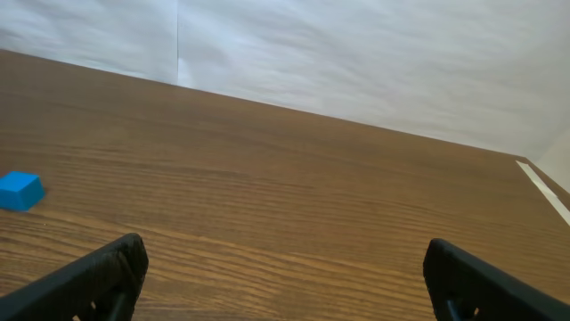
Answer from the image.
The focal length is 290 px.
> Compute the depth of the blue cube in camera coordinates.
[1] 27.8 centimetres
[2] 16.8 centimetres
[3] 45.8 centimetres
1
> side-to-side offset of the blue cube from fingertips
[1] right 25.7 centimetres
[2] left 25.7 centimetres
2
